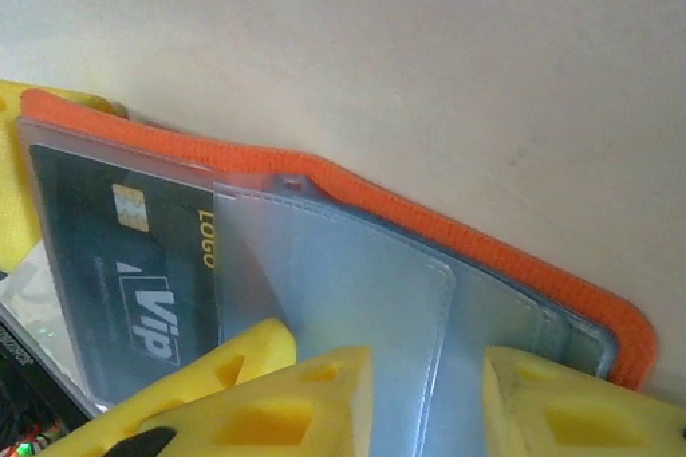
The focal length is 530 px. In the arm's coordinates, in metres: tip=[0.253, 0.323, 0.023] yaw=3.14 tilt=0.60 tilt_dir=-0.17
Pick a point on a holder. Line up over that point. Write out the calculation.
Holder: at (438, 229)
Spot straight below the gripper: (447, 352)
Offset right in the image ≈ -0.004 m
Offset up in the image ≈ 0.023 m
Image right, in the arm's axes = (cos(yaw), sin(yaw)) = (cos(3.14), sin(3.14)) = (-1.000, 0.002)
Image up, in the arm's axes = (-sin(yaw), cos(yaw)) = (-0.002, -1.000)
Move = offset right × image right + offset up × image up = -0.004 × (-1.000, 0.002) + 0.023 × (-0.002, -1.000) = (0.004, -0.023) m
Target = tip + move = (0.253, 0.323) + (0.004, -0.023) = (0.257, 0.300) m
Distance to move = √(0.004² + (-0.023)²) = 0.023 m
Lined up before the move (within 0.02 m)? 0.023 ≥ 0.02, so no
